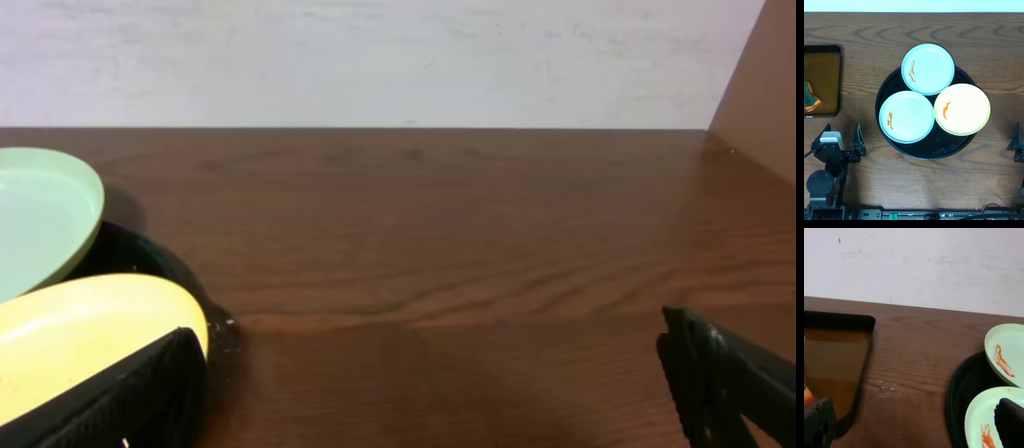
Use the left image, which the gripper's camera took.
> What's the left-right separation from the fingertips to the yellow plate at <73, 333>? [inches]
8.2 in to the left to line up with the yellow plate at <73, 333>.
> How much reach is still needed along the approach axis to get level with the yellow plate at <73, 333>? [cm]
Around 14.2 cm forward.
